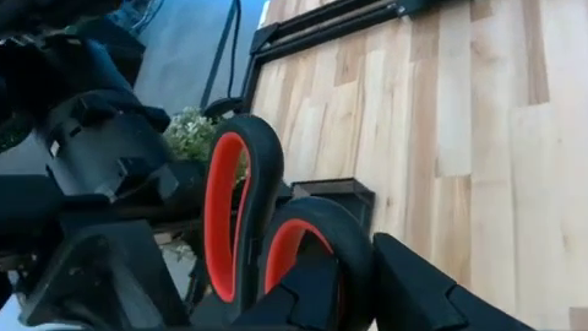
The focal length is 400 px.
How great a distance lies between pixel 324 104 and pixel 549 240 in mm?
391

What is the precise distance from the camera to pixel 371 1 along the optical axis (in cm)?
68.7

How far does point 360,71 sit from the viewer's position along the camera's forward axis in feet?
2.106

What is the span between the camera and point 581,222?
0.363 meters

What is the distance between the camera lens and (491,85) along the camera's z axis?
19.27 inches

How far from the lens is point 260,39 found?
828 mm

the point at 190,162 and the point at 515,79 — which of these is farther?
the point at 515,79

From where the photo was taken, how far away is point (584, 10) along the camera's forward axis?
1.506 ft

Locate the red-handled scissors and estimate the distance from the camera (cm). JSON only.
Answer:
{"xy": [249, 237], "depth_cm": 12.7}

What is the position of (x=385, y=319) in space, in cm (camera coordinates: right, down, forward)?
(2.1, 3.5, 8.8)

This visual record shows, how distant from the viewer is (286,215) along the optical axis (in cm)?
10.8

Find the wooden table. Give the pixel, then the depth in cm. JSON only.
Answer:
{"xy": [540, 145], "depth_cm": 42.0}

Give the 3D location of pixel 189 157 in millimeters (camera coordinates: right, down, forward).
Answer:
(-125, -9, 487)

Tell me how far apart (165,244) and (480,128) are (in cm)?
40.5

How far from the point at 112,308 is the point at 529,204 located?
403 mm

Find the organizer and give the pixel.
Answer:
(326,188)

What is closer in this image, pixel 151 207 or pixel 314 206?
pixel 314 206

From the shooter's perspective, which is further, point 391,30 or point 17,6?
point 391,30

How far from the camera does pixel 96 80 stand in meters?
0.217

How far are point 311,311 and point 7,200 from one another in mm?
122
